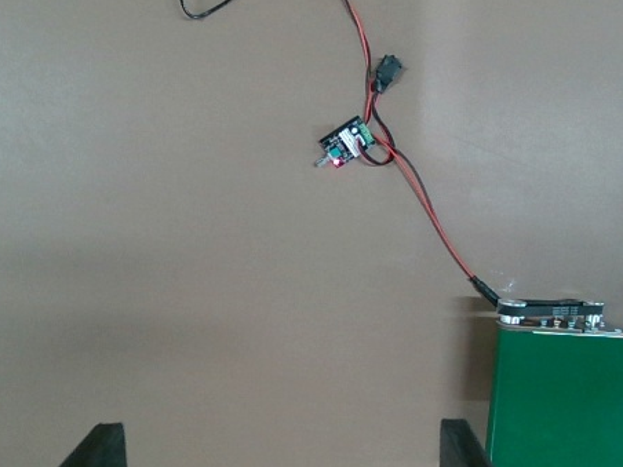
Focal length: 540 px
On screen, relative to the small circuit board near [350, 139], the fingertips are lower.
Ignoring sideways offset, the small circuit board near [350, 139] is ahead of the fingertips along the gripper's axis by 405 mm.
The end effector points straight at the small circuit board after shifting 41 mm to the right and 123 mm up.
